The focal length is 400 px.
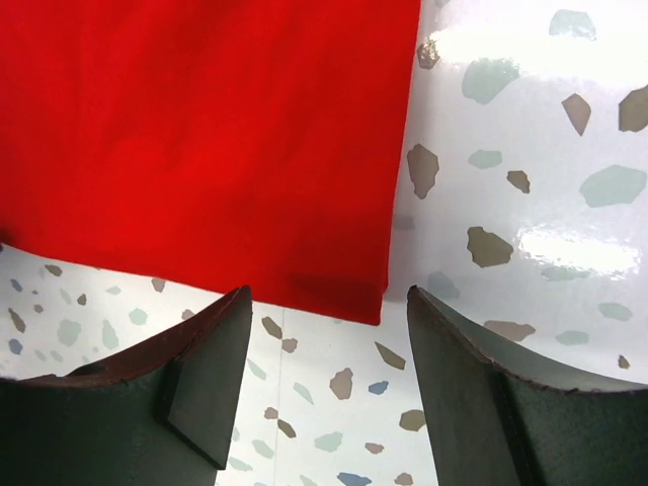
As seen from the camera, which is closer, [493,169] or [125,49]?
[493,169]

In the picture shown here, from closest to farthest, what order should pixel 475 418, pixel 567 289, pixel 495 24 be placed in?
pixel 475 418 < pixel 495 24 < pixel 567 289

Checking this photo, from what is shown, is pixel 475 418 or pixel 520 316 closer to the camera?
pixel 475 418

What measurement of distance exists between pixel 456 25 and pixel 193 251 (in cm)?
14.5

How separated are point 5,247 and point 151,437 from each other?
256mm

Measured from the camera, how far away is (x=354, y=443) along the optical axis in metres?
0.215

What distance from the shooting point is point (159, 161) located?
0.181m

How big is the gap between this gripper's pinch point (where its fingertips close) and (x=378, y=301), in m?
0.028

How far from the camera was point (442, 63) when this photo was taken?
0.140 metres

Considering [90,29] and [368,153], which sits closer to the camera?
[368,153]

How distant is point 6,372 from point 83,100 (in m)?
0.237

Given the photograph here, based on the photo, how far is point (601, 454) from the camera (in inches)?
1.89

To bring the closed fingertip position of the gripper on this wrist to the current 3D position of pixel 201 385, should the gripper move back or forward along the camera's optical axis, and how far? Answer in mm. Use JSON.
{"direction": "back", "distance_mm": 57}

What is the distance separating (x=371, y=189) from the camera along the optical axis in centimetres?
15.3

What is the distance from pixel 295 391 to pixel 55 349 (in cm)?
17.9

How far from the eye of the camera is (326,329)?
195mm

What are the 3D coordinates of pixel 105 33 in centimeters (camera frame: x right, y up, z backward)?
(-9.8, 9.3, -16.9)

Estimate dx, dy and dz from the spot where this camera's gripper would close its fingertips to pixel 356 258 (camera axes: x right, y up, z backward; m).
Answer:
(0.012, 0.014, -0.015)

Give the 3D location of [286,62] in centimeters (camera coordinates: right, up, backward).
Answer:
(-1.7, 7.0, -14.8)

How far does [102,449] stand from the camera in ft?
0.188

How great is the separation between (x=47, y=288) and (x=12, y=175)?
0.075 meters

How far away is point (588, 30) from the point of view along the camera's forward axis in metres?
0.125

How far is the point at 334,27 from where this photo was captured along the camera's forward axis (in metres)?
0.139

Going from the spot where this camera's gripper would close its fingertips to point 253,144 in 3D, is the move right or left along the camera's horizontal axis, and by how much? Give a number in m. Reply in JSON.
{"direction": "left", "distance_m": 0.031}

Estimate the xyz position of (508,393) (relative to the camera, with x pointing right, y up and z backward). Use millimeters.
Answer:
(29, -24, -65)

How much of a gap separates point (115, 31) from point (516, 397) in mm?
198

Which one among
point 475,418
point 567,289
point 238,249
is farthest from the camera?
point 238,249
